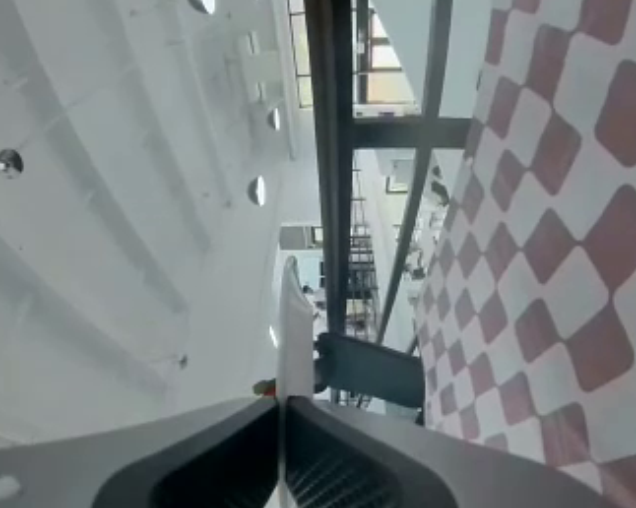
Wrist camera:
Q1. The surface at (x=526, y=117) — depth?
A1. 352 mm

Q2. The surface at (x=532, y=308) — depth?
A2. 370 mm

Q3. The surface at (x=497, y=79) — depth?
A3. 406 mm

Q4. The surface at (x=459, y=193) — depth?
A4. 604 mm

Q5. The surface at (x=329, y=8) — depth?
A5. 438 mm

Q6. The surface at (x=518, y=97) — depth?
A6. 361 mm

